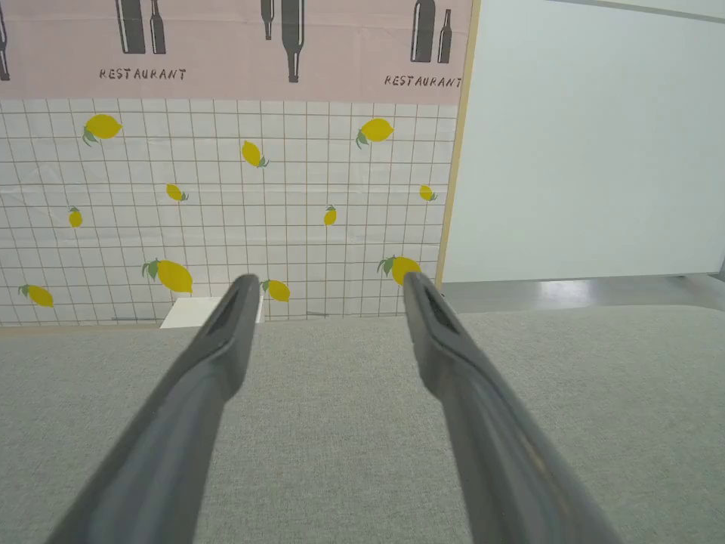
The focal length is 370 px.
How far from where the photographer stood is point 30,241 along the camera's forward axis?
79.9cm

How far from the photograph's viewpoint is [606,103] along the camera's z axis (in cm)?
110.6

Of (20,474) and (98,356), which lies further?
(98,356)

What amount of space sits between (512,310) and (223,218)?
0.966m

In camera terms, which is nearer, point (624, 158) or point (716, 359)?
point (716, 359)

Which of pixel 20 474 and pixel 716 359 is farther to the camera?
pixel 716 359

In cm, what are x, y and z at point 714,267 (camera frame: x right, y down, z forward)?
(127.0, -1.8, 144.4)

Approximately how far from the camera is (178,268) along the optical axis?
897mm

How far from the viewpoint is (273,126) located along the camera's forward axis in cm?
80.1

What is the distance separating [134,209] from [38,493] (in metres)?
0.735

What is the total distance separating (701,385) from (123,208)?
102.0 centimetres

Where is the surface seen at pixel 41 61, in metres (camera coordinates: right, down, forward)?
(-0.652, -0.430, 0.652)

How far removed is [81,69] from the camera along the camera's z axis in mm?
676

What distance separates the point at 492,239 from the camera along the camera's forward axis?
1.221m

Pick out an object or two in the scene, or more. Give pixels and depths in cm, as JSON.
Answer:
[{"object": "lemon-patterned grid wall", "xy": [177, 196], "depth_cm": 82.1}]

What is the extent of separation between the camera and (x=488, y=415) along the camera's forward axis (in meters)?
0.085

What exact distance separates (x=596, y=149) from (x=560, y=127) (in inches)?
5.68

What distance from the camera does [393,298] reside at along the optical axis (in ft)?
3.427
